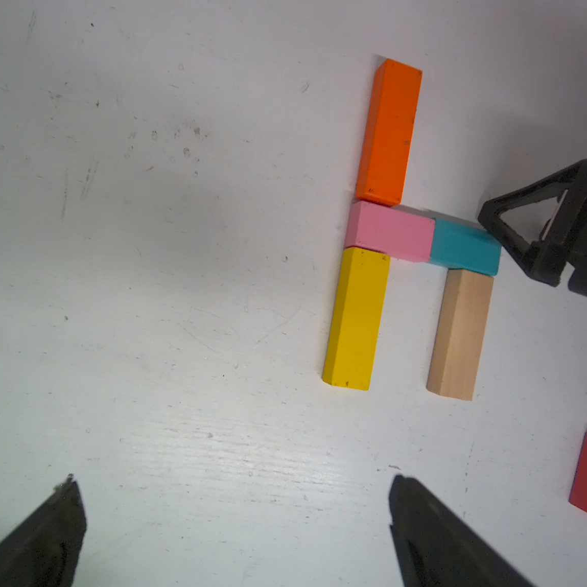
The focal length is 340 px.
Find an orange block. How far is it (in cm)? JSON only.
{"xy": [382, 169], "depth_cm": 23.1}
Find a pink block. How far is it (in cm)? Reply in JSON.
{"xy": [396, 233], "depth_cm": 23.4}
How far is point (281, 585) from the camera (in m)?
0.243
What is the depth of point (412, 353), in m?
0.257
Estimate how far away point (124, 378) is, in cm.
21.6
